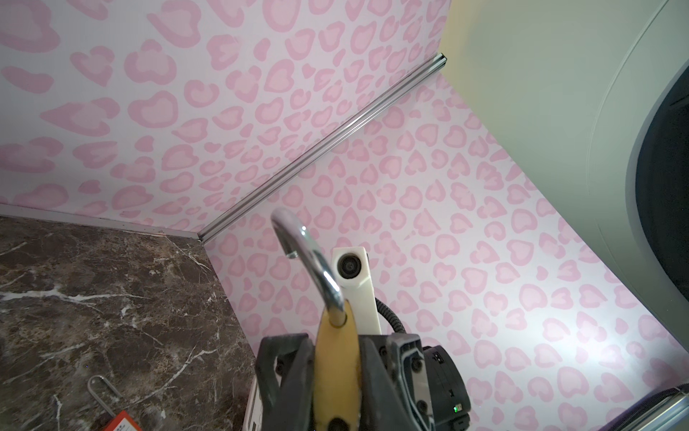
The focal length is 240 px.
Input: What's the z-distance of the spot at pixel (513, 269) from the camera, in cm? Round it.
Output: Roughly 69 centimetres.
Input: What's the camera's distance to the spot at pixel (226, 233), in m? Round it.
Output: Roughly 0.82 metres.
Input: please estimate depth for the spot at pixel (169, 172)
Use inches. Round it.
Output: Roughly 21 inches.
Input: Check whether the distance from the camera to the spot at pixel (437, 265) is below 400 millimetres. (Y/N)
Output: N.
